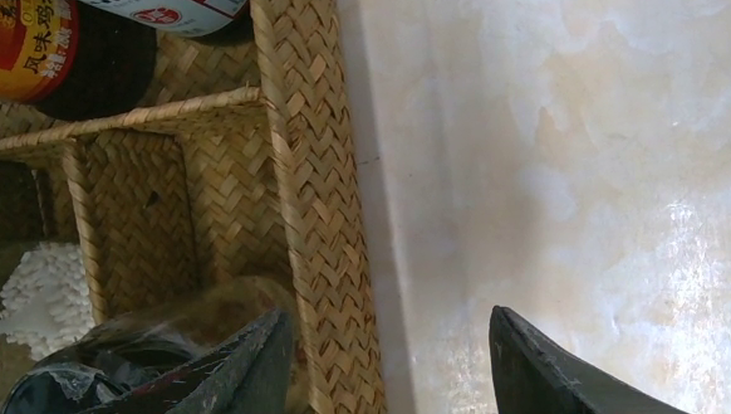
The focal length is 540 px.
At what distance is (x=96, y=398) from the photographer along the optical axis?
0.14 metres

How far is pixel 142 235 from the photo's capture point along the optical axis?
0.734 ft

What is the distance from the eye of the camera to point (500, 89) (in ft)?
0.68

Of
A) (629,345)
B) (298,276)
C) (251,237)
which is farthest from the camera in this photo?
(251,237)

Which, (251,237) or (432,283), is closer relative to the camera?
(432,283)

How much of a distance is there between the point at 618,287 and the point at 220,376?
15.8 centimetres

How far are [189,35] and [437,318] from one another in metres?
0.15

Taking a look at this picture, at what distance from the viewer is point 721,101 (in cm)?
18.2

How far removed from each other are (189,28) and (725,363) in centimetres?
23.1

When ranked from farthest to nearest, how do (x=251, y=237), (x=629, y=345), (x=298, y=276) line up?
(x=251, y=237)
(x=629, y=345)
(x=298, y=276)

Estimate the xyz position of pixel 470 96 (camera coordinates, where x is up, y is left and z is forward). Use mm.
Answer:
(43, -41, 212)

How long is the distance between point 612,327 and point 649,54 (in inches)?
3.96

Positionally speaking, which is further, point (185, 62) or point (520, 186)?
point (185, 62)

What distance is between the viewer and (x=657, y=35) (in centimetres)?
18.8

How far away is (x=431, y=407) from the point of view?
22.3 centimetres

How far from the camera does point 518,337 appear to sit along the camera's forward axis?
4.51 inches

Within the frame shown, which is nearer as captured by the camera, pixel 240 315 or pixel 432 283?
pixel 240 315

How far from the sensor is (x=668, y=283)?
190mm

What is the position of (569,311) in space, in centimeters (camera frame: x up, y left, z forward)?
(-4.0, -7.9, 20.2)

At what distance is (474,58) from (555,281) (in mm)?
91

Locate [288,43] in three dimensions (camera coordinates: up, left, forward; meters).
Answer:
(0.053, 0.025, 0.184)

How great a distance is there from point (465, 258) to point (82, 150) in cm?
14.7

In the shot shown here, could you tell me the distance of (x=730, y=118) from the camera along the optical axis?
181mm
